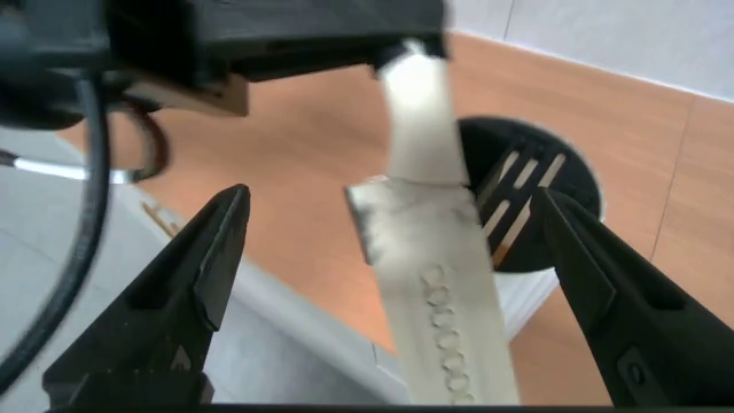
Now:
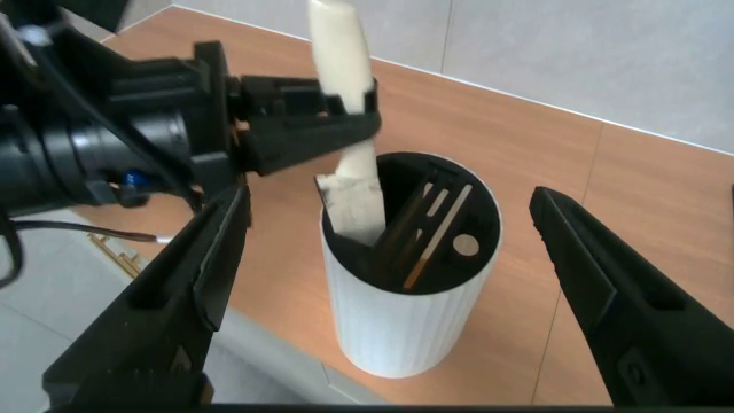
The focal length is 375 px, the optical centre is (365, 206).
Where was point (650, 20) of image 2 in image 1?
out of view
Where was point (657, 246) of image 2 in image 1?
out of view
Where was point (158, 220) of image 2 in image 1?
[207, 189]
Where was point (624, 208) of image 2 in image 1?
[722, 193]
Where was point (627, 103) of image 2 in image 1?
[733, 72]
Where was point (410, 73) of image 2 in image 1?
[469, 40]
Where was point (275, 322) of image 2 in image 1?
[326, 299]
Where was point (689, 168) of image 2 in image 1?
out of view
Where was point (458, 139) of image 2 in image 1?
[523, 112]
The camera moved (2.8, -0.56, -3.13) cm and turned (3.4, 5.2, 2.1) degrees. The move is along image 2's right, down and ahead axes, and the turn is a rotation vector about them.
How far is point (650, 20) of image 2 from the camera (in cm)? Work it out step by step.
Same point in image 1: out of view, so can't triangulate
Depth by eye ~ 49.4 cm
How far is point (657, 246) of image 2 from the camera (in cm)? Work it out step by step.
Same point in image 1: out of view, so can't triangulate
Depth by eye ~ 46.8 cm
